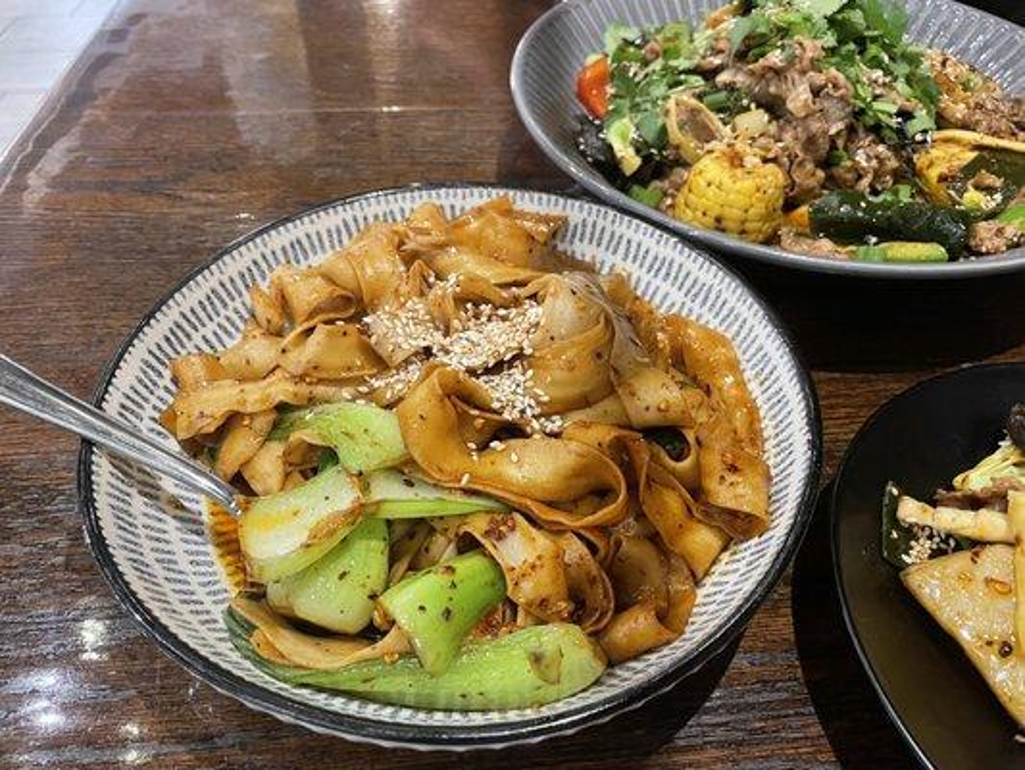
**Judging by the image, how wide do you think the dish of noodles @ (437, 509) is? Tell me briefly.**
8.9 inches, roughly.

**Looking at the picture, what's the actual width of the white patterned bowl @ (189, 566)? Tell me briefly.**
Looks like 8.9 inches.

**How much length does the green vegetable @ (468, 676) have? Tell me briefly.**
Around 3.9 inches, longest side.

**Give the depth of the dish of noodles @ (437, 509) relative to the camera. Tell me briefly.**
Depth: 15.4 inches.

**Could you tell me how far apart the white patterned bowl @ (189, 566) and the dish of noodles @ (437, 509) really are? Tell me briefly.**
Roughly 3.0 inches.

